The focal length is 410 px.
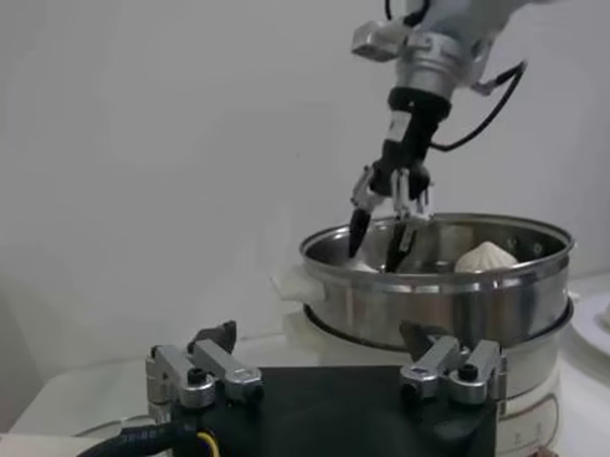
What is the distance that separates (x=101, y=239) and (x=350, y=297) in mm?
479

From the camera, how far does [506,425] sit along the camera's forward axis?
0.37m

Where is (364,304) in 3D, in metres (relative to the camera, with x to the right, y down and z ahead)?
(0.055, 0.071, 0.378)

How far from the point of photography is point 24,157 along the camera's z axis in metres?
0.62

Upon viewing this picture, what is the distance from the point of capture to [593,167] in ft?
2.82

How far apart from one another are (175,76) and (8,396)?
614mm

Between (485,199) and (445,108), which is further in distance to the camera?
(485,199)

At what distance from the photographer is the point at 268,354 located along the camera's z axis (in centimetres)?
69.4

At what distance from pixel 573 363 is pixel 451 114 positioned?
1.504ft

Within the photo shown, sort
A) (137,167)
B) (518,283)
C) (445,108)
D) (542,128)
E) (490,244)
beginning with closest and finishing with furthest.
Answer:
(518,283)
(445,108)
(490,244)
(137,167)
(542,128)

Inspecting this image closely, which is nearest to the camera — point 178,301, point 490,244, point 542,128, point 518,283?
point 518,283

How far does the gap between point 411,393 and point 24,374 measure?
0.76 metres

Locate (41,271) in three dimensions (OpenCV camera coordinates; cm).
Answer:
(-43.4, 7.1, 65.9)

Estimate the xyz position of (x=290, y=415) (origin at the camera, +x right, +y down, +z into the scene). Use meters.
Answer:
(-0.006, 0.071, 0.154)

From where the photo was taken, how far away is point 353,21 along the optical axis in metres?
0.69

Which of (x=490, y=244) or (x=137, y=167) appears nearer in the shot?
(x=490, y=244)

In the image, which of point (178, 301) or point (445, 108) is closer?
point (445, 108)

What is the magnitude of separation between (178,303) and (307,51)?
48.9 cm

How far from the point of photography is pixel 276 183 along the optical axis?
0.72m

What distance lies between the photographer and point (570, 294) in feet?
2.65

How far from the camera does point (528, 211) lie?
845 mm

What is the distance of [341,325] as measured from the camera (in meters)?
0.41

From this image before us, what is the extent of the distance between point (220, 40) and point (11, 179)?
39.3cm
